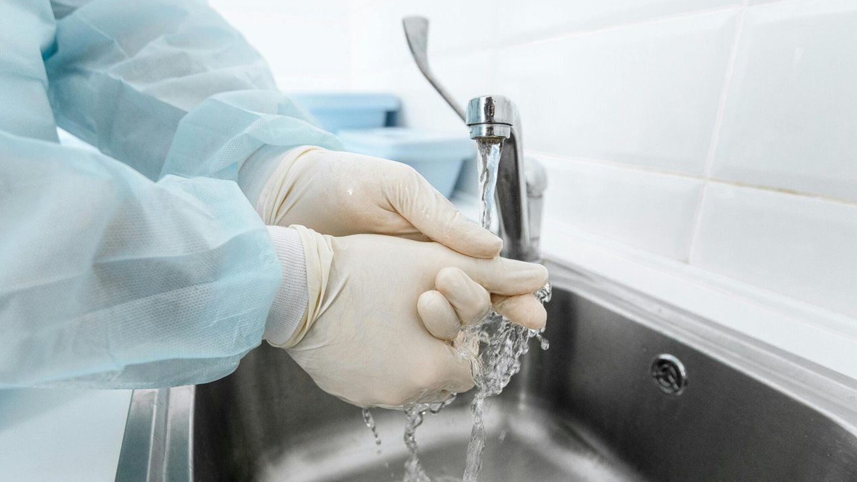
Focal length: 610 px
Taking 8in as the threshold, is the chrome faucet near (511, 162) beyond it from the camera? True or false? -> true
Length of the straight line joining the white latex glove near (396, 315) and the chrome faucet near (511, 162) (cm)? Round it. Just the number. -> 16
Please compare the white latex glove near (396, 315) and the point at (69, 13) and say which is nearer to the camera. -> white latex glove near (396, 315)
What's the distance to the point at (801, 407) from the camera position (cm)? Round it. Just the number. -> 38
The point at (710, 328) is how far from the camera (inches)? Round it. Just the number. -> 17
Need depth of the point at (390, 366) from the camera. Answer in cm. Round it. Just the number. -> 34
